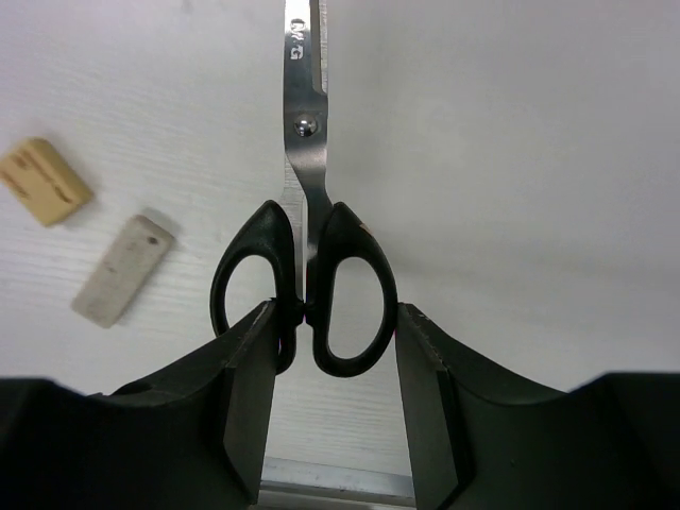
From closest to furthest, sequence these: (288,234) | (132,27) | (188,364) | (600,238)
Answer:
1. (188,364)
2. (288,234)
3. (132,27)
4. (600,238)

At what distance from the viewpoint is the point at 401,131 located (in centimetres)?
18.1

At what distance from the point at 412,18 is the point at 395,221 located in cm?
8.4

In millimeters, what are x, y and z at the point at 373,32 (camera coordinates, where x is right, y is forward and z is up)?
(15, 169, 90)

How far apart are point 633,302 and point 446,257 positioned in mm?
103

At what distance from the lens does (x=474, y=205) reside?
19.2 cm

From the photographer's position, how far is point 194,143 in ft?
0.582

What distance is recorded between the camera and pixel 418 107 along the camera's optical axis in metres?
0.178

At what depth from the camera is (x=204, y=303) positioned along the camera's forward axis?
199 mm

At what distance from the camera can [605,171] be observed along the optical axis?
0.191 metres

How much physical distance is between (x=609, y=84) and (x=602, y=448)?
0.195 metres

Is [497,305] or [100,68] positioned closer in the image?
[100,68]

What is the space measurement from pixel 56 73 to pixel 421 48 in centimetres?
14.8

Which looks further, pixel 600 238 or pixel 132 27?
pixel 600 238

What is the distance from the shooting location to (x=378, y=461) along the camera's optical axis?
23.2 cm

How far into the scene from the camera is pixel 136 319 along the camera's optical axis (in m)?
0.199

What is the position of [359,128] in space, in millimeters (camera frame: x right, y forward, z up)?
(10, 179, 54)

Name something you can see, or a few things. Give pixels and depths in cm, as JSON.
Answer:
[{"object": "off-white oblong eraser", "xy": [122, 269], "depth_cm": 18.1}, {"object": "tan rectangular rubber eraser", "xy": [45, 181], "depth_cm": 16.8}, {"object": "black-handled steel scissors", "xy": [308, 287], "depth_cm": 14.0}]
